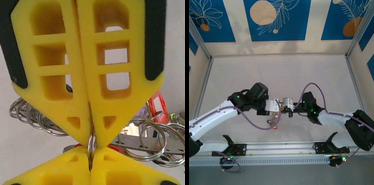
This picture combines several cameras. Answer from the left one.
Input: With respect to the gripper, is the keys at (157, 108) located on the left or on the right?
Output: right
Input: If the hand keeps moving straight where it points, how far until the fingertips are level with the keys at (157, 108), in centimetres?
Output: 13.2
